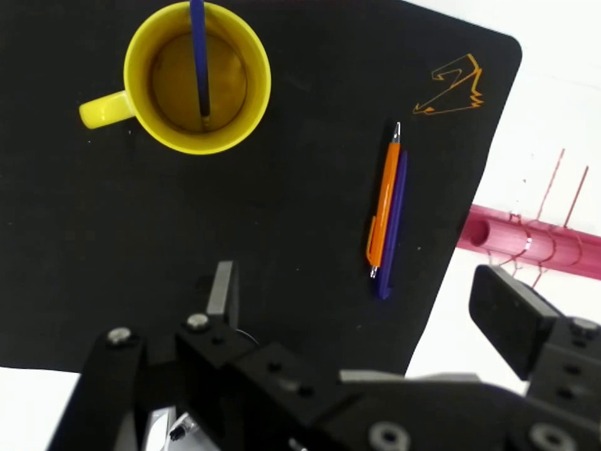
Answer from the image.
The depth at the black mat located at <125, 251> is 35.3cm.
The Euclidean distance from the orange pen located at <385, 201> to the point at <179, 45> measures 20.9cm.
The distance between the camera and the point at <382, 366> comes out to 44.4cm.
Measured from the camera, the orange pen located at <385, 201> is 37.9cm away.
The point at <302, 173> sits 36.5cm from the camera.
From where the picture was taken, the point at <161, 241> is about 35.7cm away.
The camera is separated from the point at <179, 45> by 30.7cm.
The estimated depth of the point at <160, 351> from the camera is 11.0cm.
